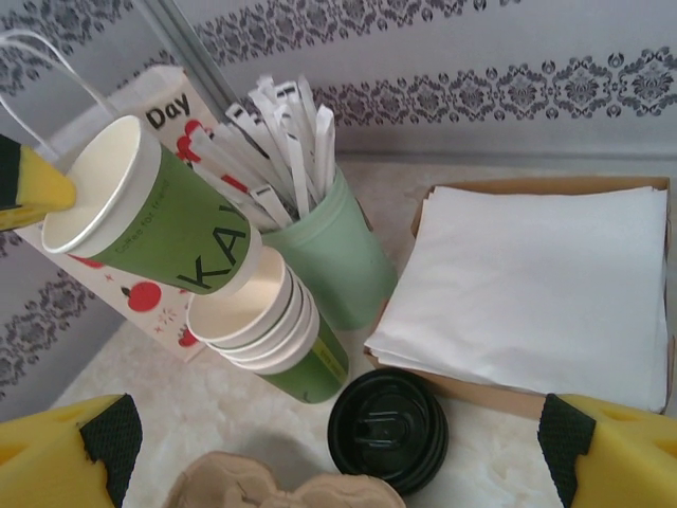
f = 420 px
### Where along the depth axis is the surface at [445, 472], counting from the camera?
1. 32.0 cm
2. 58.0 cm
1

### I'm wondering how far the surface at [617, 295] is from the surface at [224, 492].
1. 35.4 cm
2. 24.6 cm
1

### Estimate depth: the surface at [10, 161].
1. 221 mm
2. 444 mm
1

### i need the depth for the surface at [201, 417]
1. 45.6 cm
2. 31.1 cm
1

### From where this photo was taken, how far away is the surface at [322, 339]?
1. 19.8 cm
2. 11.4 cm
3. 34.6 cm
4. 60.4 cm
3

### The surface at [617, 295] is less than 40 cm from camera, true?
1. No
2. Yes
2

